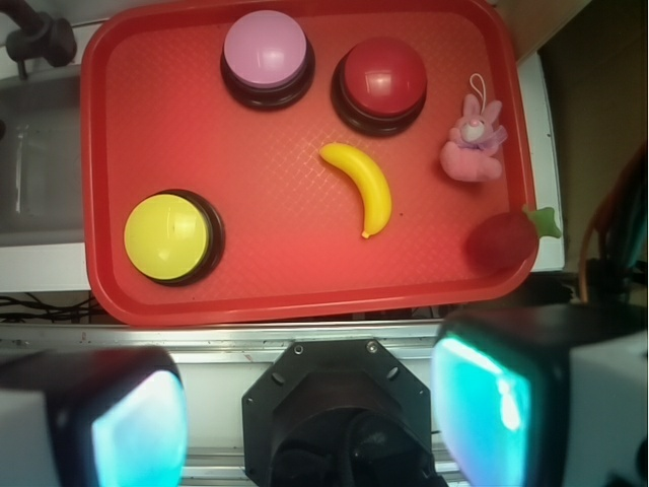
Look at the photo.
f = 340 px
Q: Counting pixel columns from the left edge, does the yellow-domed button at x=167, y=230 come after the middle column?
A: no
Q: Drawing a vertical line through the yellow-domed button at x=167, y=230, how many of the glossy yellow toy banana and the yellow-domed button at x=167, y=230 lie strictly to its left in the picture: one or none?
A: none
